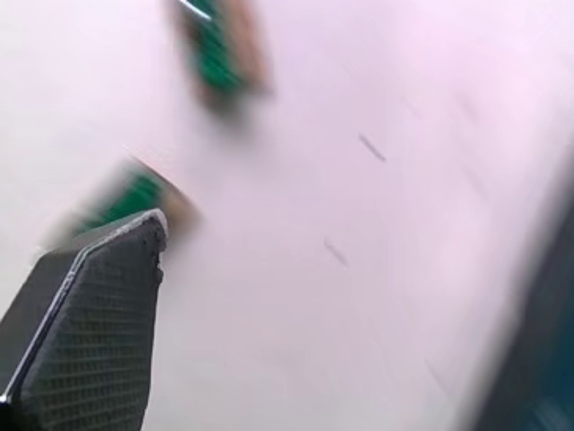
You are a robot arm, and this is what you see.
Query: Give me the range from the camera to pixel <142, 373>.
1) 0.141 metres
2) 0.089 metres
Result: 2)
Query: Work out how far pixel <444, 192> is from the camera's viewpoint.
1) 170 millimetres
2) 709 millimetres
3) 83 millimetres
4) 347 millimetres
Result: 1)
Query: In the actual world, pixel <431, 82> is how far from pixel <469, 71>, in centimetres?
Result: 1.1 centimetres
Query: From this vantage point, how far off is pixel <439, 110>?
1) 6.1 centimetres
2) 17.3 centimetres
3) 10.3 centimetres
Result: 2)
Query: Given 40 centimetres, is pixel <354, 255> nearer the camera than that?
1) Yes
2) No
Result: 1)
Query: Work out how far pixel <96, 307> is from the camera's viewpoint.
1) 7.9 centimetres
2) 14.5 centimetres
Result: 1)
